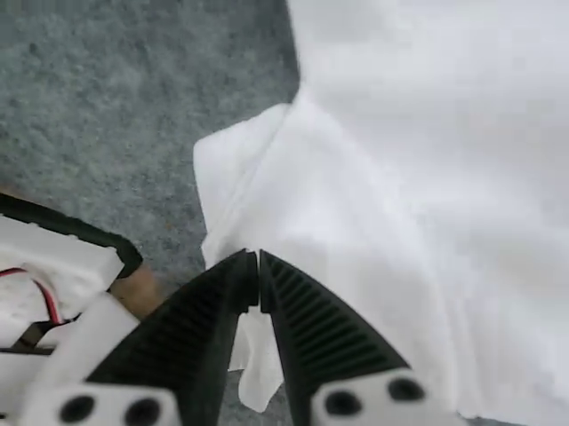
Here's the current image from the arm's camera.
Question: For this image, is the surface at (284, 225) less than 29 cm away from the camera?
(a) No
(b) Yes
Answer: (b) Yes

Question: For this image, is the surface at (264, 130) less than 6 cm away from the camera?
(a) Yes
(b) No
Answer: (b) No

Question: For this image, is the surface at (545, 106) less than 30 cm away from the camera?
(a) Yes
(b) No
Answer: (a) Yes

Question: For this image, is the surface at (163, 151) less than 7 cm away from the camera?
(a) No
(b) Yes
Answer: (a) No

Question: For this image, is the surface at (530, 301) less than 8 cm away from the camera?
(a) No
(b) Yes
Answer: (a) No

